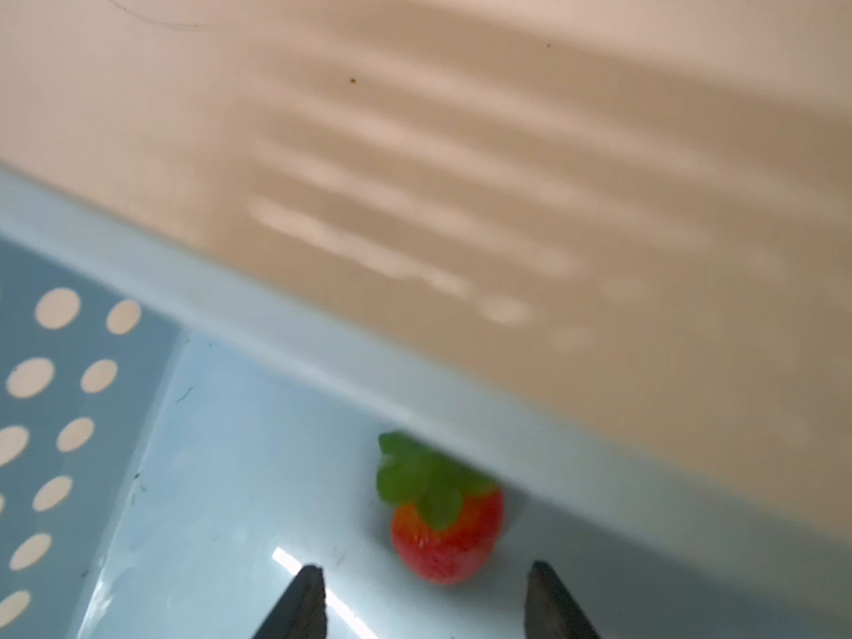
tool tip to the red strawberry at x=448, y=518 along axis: 1.1 cm
